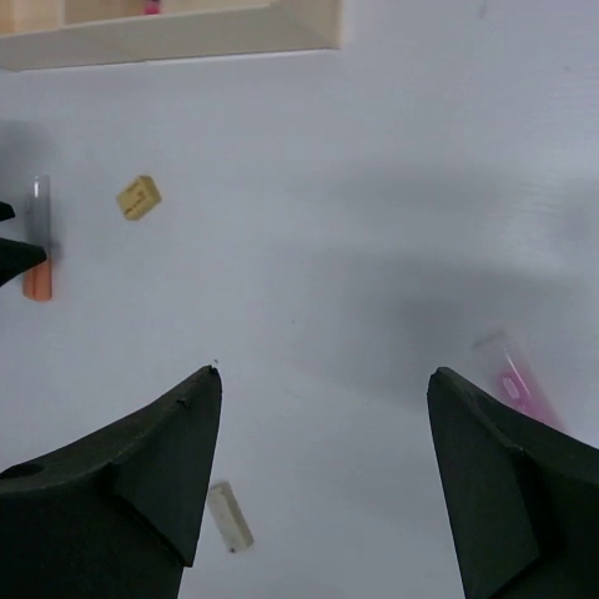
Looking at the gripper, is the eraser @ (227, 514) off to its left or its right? Left
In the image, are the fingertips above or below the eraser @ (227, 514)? Above
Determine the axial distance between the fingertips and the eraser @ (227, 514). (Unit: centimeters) 4.9 centimeters
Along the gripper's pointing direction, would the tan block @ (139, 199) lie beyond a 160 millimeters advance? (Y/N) Y
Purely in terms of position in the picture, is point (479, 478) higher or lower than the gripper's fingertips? Lower
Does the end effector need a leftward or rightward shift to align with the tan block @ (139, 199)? Left
